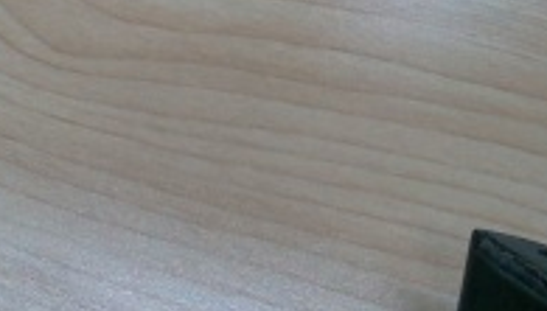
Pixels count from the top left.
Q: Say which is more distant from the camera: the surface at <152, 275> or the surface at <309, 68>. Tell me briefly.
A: Probably the surface at <309, 68>.
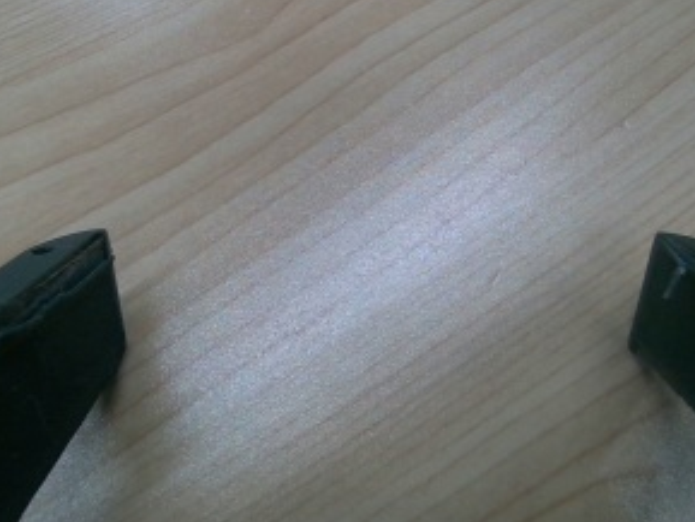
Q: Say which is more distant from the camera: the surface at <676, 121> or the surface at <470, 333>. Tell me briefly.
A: Probably the surface at <676, 121>.
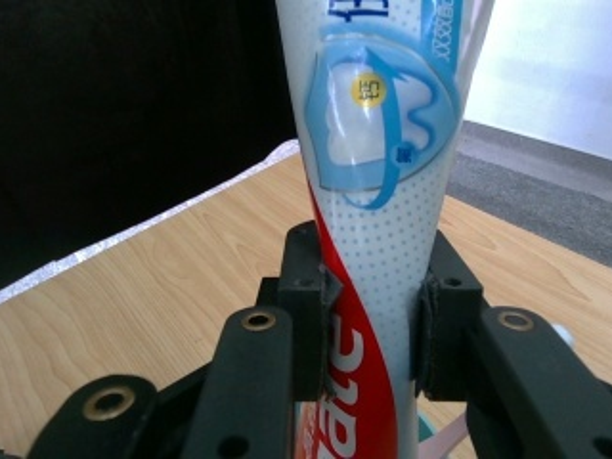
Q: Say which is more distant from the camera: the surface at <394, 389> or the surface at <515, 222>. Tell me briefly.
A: Probably the surface at <515, 222>.
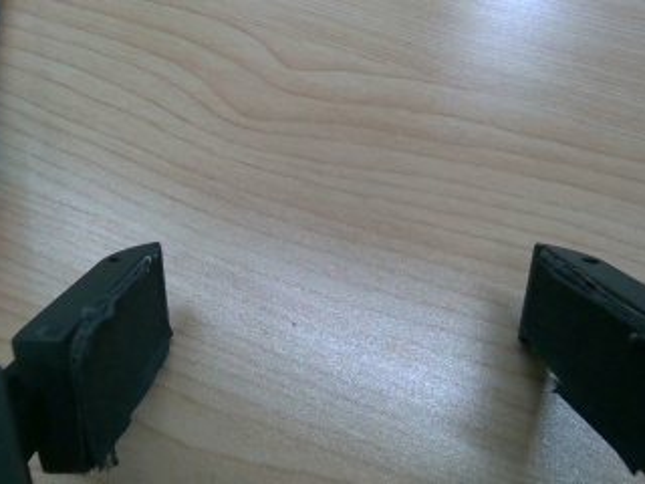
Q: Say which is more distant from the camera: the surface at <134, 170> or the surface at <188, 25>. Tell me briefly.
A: Probably the surface at <188, 25>.
